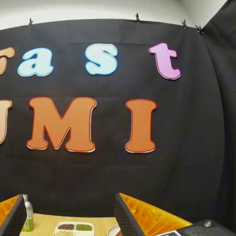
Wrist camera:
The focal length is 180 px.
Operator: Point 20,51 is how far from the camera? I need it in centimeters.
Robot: 95.6
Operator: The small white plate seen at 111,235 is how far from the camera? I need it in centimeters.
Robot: 53.2
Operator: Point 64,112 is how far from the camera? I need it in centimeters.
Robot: 89.1
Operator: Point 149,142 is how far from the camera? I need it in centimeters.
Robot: 91.2
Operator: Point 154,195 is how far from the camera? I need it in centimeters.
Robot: 86.3
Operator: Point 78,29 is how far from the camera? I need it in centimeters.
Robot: 102.3
